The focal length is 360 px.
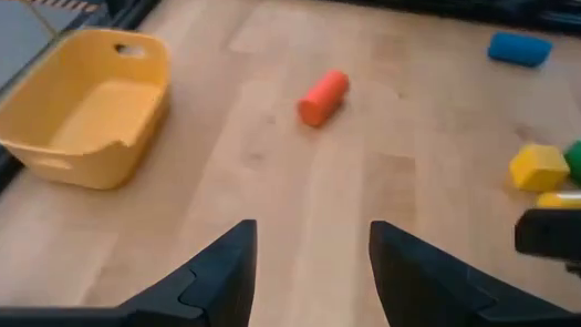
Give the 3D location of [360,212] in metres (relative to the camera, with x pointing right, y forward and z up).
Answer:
(0.059, 0.304, -0.041)

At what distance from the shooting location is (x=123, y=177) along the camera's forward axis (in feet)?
0.980

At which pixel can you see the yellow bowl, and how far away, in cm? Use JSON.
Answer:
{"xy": [84, 109], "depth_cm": 35.4}

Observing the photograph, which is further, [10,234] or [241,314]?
[10,234]

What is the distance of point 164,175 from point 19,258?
123 millimetres

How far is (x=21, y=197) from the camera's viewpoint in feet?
0.945

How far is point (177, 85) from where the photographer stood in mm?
393

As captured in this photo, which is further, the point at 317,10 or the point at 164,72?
the point at 317,10

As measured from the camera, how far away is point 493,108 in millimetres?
405

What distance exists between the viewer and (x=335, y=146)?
35.0 centimetres

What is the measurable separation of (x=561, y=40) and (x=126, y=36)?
0.556 m

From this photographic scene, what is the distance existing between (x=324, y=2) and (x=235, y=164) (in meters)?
0.323

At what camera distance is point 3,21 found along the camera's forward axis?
190.7cm

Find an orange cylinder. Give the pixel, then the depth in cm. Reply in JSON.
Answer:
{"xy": [322, 96], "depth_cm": 35.5}

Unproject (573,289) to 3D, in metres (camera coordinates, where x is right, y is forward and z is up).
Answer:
(0.216, 0.273, -0.096)

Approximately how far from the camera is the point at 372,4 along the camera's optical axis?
52.9 centimetres

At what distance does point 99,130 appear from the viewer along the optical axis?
0.339m

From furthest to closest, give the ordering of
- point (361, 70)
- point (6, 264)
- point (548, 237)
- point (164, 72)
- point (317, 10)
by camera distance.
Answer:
point (317, 10)
point (361, 70)
point (164, 72)
point (6, 264)
point (548, 237)

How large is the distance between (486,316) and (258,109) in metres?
0.337
